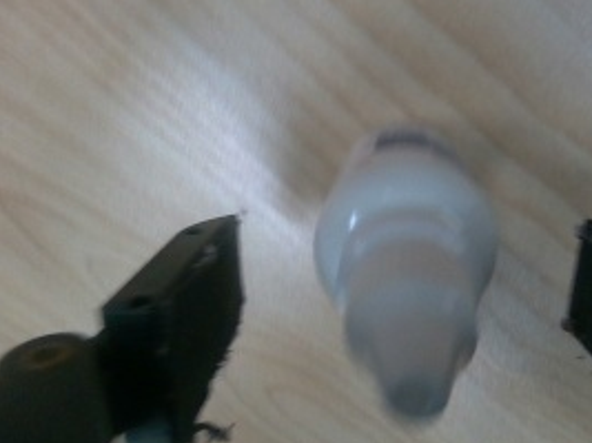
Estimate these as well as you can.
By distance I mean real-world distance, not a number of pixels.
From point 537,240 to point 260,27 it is 8.9 cm.
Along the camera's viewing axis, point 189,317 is 7.7 cm out.
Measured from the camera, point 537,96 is 11.0 cm away.
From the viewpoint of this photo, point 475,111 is 11.4 cm away.
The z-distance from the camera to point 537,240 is 12.2 cm.
